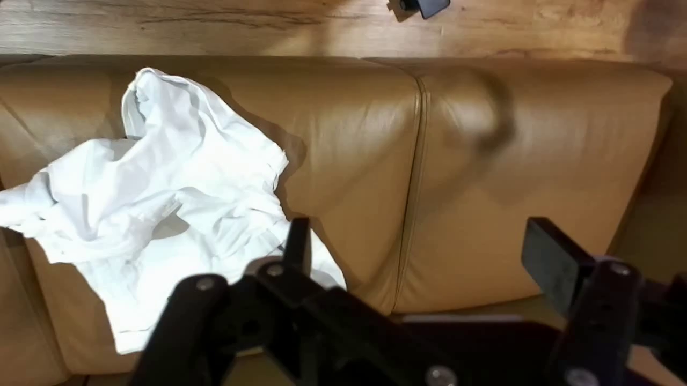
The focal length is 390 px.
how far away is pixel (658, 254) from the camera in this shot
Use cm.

Approx. 81.9 centimeters

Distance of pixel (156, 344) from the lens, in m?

Approx. 0.086 meters

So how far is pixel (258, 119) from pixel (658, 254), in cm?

Approx. 84.9 centimeters

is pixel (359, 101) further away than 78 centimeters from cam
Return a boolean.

False

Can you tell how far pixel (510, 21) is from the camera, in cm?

Approx. 110.7 centimeters

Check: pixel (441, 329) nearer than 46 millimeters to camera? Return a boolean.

False

